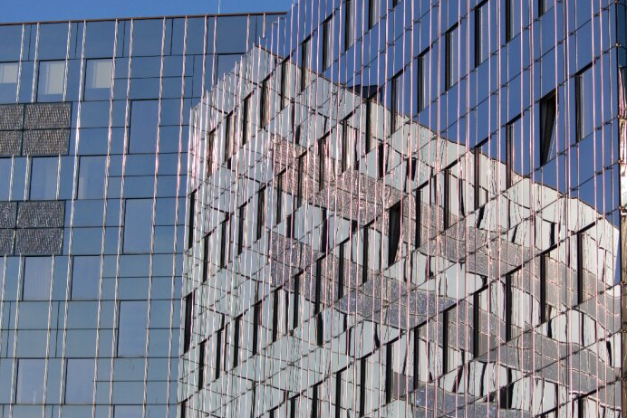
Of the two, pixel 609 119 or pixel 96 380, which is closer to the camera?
pixel 609 119

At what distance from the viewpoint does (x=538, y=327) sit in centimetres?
4158

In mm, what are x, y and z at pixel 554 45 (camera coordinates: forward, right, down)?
(42468, 6726, -4555)

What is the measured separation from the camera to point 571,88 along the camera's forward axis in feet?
136

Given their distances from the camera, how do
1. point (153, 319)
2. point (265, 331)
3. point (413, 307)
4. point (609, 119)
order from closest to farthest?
point (609, 119) → point (413, 307) → point (265, 331) → point (153, 319)

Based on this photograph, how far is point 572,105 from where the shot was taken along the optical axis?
135ft

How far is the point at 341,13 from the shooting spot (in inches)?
2330

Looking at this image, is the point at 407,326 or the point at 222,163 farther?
the point at 222,163

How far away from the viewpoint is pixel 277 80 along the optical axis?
65.9m

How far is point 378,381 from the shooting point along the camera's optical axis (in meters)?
51.9

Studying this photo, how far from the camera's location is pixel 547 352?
40.8m

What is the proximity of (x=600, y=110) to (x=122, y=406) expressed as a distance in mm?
44558

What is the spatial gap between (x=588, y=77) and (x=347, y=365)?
703 inches

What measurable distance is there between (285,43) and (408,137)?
15.0m

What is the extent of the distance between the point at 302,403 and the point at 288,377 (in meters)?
1.79

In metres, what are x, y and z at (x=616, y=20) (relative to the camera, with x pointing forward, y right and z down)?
(39.71, 7.90, -4.92)

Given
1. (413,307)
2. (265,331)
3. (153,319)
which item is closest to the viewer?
(413,307)

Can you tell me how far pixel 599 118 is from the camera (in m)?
39.8

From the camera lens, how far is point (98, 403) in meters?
79.3

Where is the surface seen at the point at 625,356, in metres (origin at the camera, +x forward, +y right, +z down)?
(37.36, 7.62, 3.59)

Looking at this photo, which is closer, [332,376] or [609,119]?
[609,119]

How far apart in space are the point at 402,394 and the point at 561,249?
10775mm

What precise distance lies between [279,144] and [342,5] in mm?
7671
